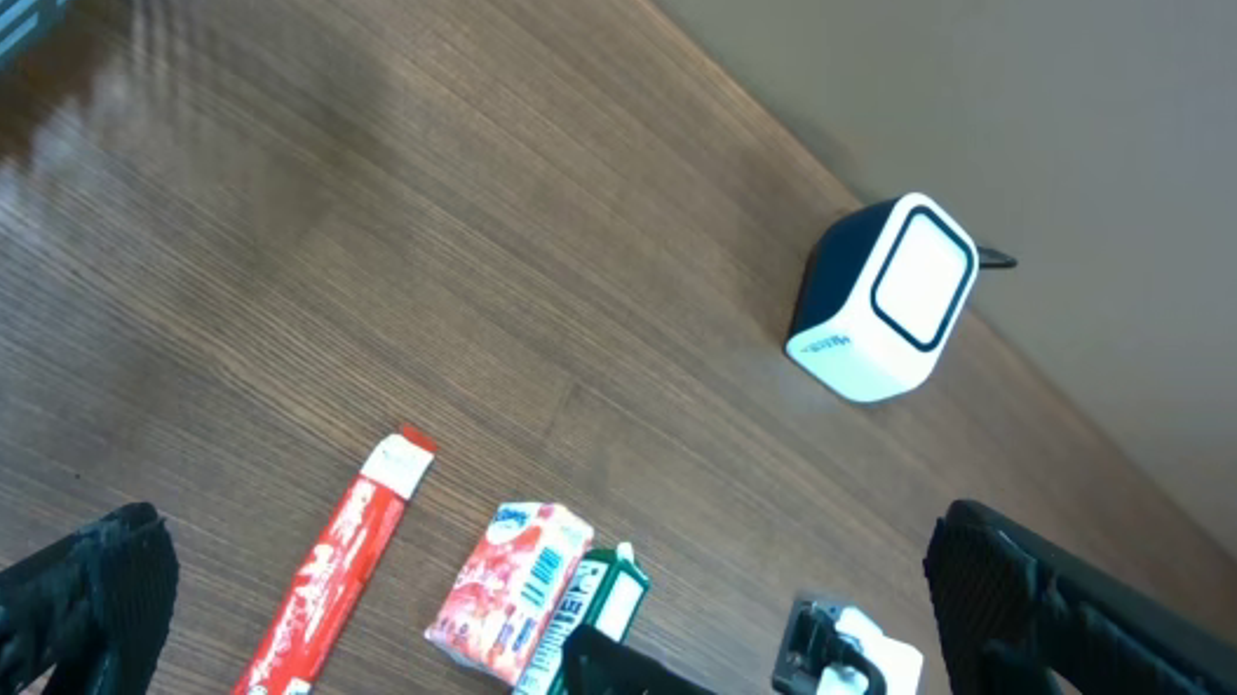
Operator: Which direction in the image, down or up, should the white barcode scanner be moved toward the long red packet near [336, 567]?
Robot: down
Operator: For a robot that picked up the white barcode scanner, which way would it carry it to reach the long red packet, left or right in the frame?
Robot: left
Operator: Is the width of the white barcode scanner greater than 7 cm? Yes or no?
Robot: yes
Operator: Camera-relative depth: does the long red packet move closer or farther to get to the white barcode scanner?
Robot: farther
